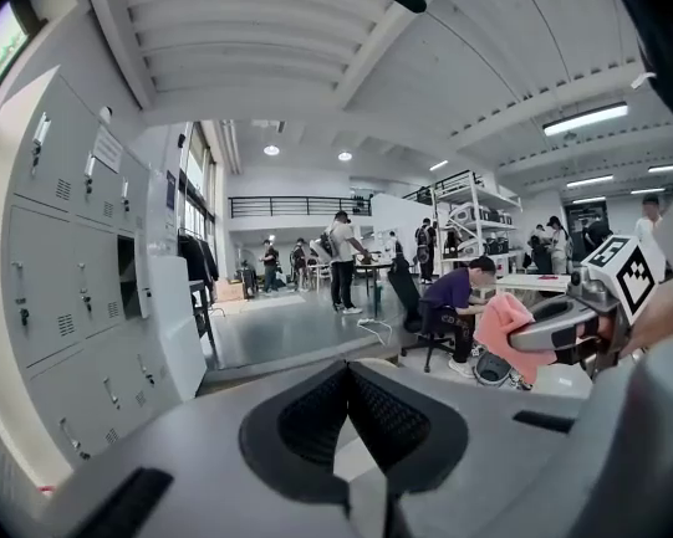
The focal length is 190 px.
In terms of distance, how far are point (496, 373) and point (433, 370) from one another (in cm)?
58.2

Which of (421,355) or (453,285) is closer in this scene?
(453,285)

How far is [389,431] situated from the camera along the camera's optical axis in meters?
0.066

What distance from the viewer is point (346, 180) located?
641.2cm

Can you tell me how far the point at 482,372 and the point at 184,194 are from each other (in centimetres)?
488.0

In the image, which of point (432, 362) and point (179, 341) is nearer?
point (179, 341)

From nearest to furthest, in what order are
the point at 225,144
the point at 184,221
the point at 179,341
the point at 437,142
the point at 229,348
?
the point at 179,341, the point at 229,348, the point at 437,142, the point at 184,221, the point at 225,144

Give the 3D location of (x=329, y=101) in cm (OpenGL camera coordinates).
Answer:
(-8.3, 169.1, -152.2)

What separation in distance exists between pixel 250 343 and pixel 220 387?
2.286 ft

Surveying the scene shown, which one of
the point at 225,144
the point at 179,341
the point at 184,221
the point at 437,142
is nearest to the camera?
the point at 179,341

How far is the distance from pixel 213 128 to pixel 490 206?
5935mm

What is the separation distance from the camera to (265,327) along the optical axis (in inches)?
97.37

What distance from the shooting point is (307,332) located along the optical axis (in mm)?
2193

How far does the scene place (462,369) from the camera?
53.83 inches

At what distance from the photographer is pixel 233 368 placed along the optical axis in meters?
1.414

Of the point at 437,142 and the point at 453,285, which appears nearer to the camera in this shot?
the point at 453,285

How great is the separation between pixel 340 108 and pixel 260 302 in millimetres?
3870

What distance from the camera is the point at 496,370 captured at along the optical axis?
4.012 feet

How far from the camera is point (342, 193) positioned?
6.388 meters

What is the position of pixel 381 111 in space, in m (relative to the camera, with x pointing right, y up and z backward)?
(0.519, 1.877, -1.809)

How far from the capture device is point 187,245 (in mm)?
2195

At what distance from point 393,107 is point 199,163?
4498 millimetres

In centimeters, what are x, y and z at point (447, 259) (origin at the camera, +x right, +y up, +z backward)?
(140.6, 13.0, -217.7)
